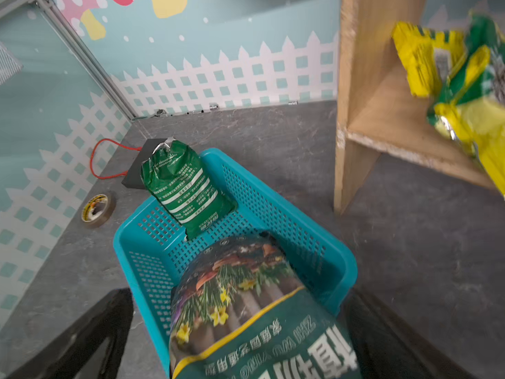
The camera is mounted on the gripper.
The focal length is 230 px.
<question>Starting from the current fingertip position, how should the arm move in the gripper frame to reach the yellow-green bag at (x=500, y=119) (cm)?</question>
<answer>19.7 right, 4.6 up, 11.2 forward</answer>
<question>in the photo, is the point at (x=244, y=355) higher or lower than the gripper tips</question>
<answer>lower</answer>
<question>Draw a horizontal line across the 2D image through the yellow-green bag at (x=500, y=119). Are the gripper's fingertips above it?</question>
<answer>no</answer>
